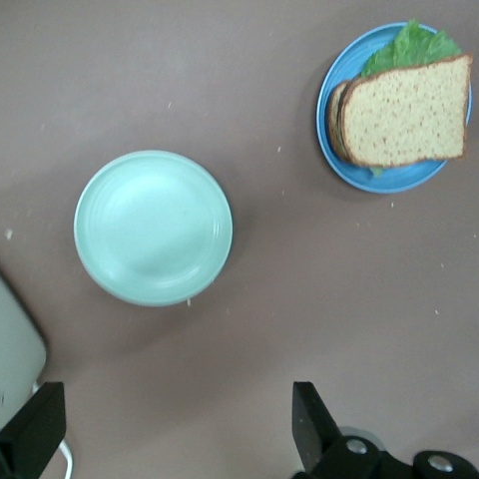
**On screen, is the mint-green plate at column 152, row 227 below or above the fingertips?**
above

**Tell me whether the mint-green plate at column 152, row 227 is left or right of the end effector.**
left

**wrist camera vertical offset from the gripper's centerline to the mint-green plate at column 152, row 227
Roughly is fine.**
up: 5 cm

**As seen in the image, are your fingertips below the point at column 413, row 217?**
yes

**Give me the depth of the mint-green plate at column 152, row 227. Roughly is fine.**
51 cm

